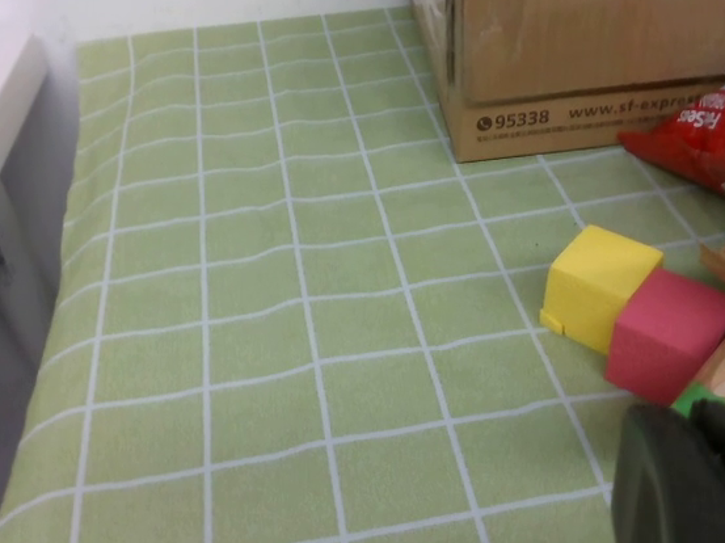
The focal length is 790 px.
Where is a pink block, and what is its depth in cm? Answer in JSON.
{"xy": [677, 319], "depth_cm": 30.7}
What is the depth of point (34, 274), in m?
0.699
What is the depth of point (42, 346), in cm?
75.8
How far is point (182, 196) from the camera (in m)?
0.454
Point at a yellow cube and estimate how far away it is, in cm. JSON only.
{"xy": [603, 266], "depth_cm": 33.3}
